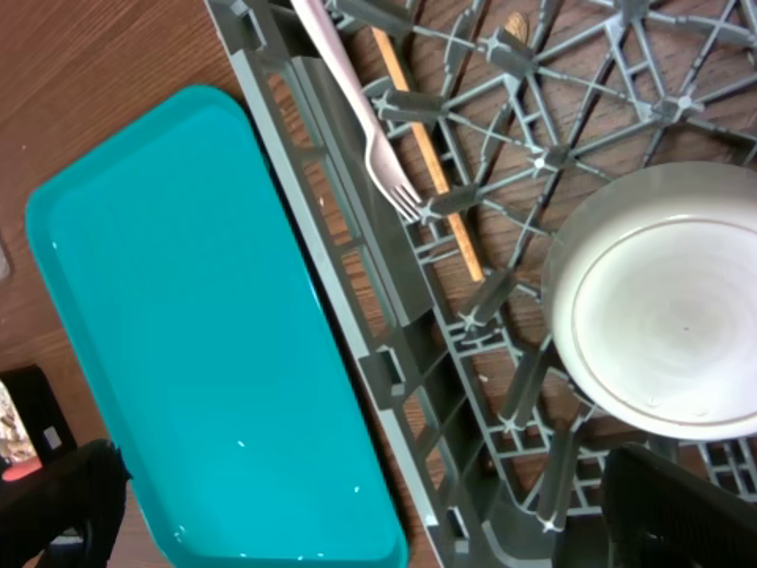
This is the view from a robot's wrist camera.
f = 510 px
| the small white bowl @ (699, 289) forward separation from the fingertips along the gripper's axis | 10 cm |
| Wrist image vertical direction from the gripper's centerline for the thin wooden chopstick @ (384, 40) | Up |
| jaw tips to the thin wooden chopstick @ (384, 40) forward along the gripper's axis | 24 cm |
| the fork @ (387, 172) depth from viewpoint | 30 cm |
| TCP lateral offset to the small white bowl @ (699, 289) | 12 cm right |
